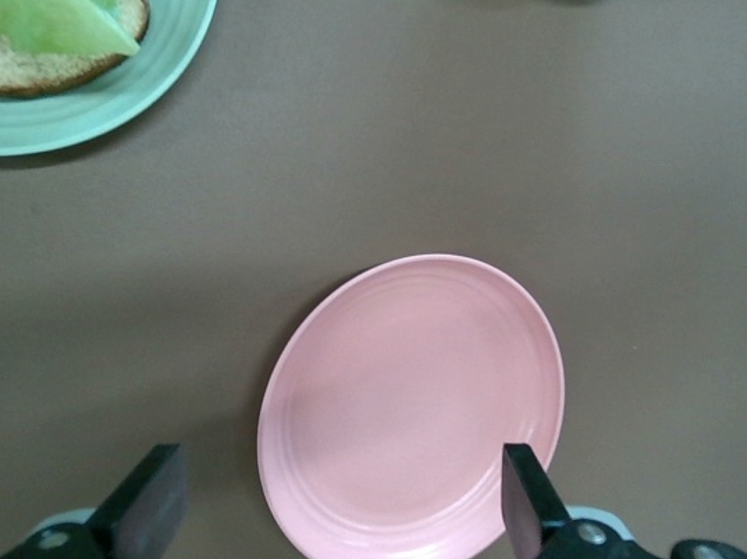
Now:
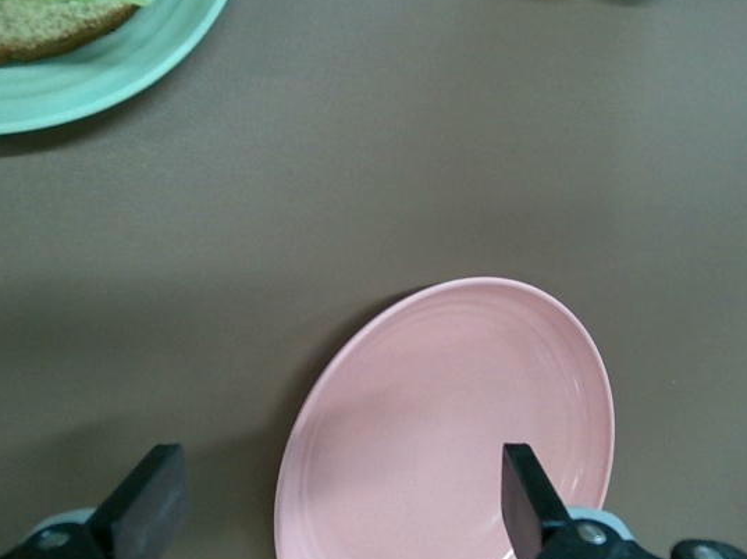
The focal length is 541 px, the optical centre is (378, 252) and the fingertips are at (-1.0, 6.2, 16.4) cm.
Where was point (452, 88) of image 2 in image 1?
[410, 90]
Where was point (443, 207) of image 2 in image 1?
[402, 193]
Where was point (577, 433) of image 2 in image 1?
[532, 391]
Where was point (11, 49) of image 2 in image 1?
[42, 86]
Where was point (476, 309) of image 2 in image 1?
[435, 281]
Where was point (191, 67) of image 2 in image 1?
[183, 88]
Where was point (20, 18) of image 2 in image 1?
[47, 62]
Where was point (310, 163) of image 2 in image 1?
[284, 161]
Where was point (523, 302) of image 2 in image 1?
[478, 276]
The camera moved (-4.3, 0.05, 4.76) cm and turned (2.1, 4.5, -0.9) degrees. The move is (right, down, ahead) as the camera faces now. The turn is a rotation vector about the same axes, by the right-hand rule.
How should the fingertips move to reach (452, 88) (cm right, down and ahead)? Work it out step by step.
In image 1: (410, 90)
Lens distortion: small
Without the rotation = (410, 90) rotated by (-2.1, -4.5, 0.9) degrees = (370, 112)
Shift in x = 370 − 452 = -82 px
Pixels from centre = 370 − 378 = -8 px
Depth = (focal length × move right − pixels from centre × move ahead) / shift = (541 × (-4.3) − (-8) × 4.76) / (-82) = (-2326.3 − (-38.08)) / (-82) = -2288.22 / (-82) = 27.9 cm
Right of the camera = (x − centre x) × depth / focal length = (452 − 378) × 27.9 / 541 = 3.8 cm
Down from the camera = (y − centre y) × depth / focal length = (88 − 252) × 27.9 / 541 = -8.5 cm
From the fingertips = (right, down, depth) − fingertips = (3.8, -8.5, 27.9) − (-1.0, 6.2, 16.4) = (4.8, -14.7, 11.5) cm
Between the fingers? no
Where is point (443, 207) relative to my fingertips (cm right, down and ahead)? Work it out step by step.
In image 1: (402, 193)
Lens distortion: small
Without the rotation = (402, 193) rotated by (-2.1, -4.5, 0.9) degrees = (360, 213)
Shift in x = 360 − 443 = -83 px
Pixels from centre = 360 − 378 = -18 px
Depth = (focal length × move right − pixels from centre × move ahead) / shift = (541 × (-4.3) − (-18) × 4.76) / (-83) = (-2326.3 − (-85.68)) / (-83) = -2240.62 / (-83) = 27.0 cm
Right of the camera = (x − centre x) × depth / focal length = (443 − 378) × 27.0 / 541 = 3.2 cm
Down from the camera = (y − centre y) × depth / focal length = (207 − 252) × 27.0 / 541 = -2.2 cm
From the fingertips = (right, down, depth) − fingertips = (3.2, -2.2, 27.0) − (-1.0, 6.2, 16.4) = (4.2, -8.4, 10.6) cm
Between the fingers? no
